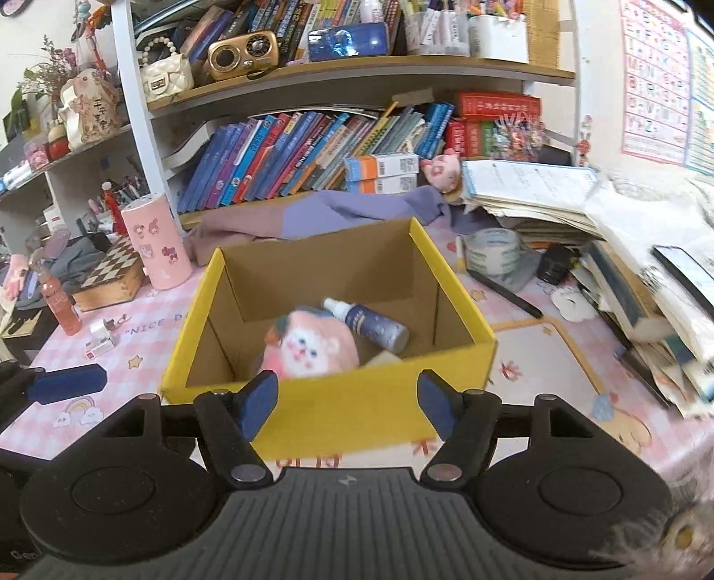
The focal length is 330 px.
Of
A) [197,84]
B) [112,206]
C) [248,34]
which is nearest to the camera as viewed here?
[248,34]

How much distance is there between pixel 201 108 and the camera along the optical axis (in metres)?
0.748

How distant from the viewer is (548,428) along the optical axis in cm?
6.5

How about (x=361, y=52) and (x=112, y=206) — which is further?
(x=112, y=206)

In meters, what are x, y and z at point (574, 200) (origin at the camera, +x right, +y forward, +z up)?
(0.371, 0.429, 0.154)

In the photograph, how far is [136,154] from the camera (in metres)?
0.795

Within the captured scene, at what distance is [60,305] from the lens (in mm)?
434

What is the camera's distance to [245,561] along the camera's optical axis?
34mm

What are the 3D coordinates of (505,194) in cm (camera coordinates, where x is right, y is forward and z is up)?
(24.6, 45.1, 15.6)

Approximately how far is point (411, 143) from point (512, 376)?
0.546m

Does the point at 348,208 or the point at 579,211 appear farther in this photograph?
the point at 348,208

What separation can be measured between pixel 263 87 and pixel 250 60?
11.3 cm

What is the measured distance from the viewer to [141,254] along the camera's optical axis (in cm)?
50.4

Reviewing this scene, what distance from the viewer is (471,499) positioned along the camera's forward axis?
0.155 ft

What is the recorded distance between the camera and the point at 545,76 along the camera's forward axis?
503 millimetres

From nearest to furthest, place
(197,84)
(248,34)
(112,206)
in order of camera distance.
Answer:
(248,34) → (197,84) → (112,206)

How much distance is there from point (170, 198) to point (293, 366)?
1.983 ft

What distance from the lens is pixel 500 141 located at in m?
0.602

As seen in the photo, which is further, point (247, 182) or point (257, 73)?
point (247, 182)

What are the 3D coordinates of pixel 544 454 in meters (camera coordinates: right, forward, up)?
(0.041, 0.054, -0.033)

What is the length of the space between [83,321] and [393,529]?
0.686 metres

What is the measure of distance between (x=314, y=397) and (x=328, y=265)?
214 mm

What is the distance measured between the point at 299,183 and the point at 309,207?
145 millimetres
